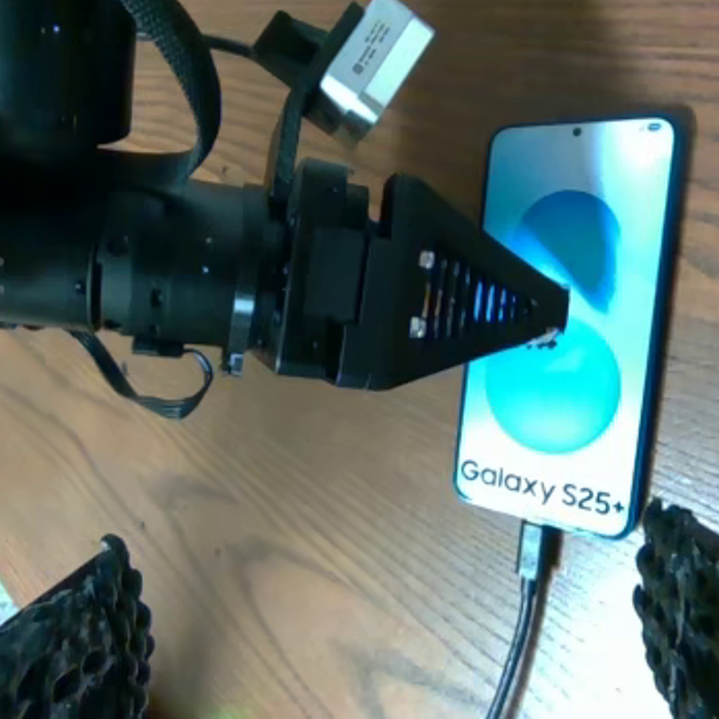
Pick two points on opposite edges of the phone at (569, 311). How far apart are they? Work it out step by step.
Real size ≈ 15.7 cm
Edge pixels: (546, 521), (592, 120)
Size in the image = √((592 - 546)² + (521 - 120)²) = 404 px
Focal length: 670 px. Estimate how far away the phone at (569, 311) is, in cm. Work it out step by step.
Distance = focal length × real size / size in the image = 670 × 15.7 / 404 = 26.0 cm
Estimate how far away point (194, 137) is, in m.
0.465
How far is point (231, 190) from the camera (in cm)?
21.6
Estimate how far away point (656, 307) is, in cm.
23.7
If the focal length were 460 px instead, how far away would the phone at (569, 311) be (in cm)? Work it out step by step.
Distance = focal length × real size / size in the image = 460 × 15.7 / 404 = 17.9 cm
